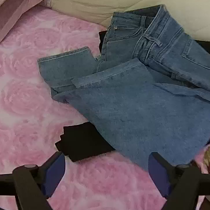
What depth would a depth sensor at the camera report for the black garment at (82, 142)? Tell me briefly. From where the picture was taken, the black garment at (82, 142) is about 47.1cm away.
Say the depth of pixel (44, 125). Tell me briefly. Pixel (44, 125) has a depth from the camera of 52.3cm.
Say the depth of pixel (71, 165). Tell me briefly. Relative to the camera, pixel (71, 165) sits at a depth of 46.1cm.
